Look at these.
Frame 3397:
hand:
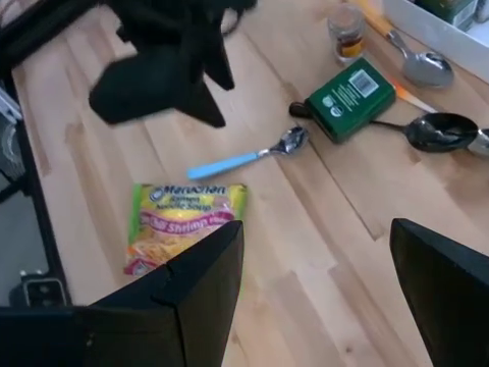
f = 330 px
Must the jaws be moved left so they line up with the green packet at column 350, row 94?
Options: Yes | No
No
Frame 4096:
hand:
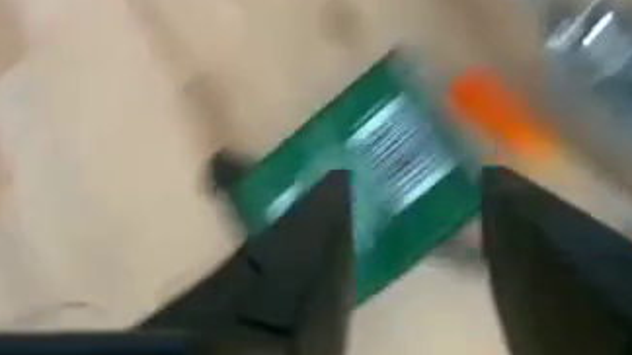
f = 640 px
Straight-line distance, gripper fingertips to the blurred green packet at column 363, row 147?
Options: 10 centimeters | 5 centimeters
10 centimeters
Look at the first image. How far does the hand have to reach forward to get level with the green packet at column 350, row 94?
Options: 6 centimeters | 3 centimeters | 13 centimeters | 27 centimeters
27 centimeters
